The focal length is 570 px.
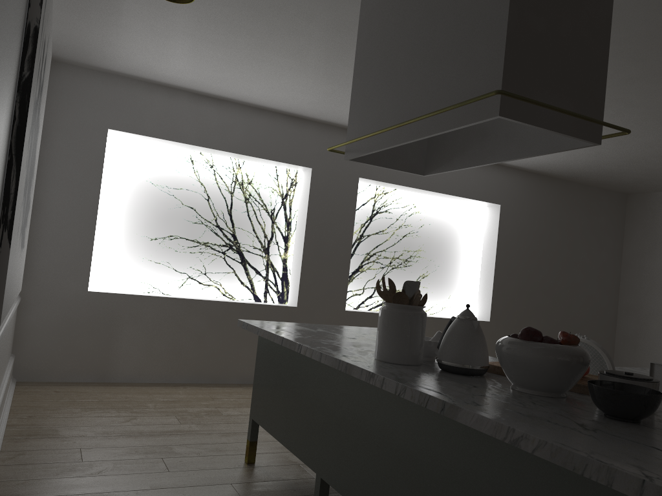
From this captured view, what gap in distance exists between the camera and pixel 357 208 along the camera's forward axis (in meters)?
5.87

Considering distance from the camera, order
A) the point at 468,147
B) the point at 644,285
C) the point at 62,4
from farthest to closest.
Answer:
the point at 644,285 > the point at 62,4 > the point at 468,147

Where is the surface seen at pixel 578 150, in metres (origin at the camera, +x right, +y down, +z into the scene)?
(2.26, -0.89, 5.23)

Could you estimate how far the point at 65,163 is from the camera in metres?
4.30

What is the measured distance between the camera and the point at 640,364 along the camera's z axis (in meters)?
6.68

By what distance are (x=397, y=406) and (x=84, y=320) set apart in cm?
330

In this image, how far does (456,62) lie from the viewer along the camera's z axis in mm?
1743

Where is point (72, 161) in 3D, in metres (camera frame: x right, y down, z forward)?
(-1.94, -0.65, 4.31)

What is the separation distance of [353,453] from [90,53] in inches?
133

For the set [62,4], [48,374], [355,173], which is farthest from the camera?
[355,173]

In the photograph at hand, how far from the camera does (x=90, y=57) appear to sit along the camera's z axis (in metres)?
4.11

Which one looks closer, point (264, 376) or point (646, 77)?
point (264, 376)

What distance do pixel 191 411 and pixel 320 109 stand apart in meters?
2.59

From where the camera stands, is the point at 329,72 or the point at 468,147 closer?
the point at 468,147

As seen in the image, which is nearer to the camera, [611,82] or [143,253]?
[611,82]

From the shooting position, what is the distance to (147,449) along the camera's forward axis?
3.00 meters

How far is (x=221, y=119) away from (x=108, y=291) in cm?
168

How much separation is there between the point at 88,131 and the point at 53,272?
1.09 m

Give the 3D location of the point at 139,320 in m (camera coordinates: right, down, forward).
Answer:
(-1.52, 0.58, 4.53)

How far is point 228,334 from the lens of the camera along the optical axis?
4.86 m

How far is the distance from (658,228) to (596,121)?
5.90m

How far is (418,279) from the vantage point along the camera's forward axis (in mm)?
6208

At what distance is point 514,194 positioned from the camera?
626cm
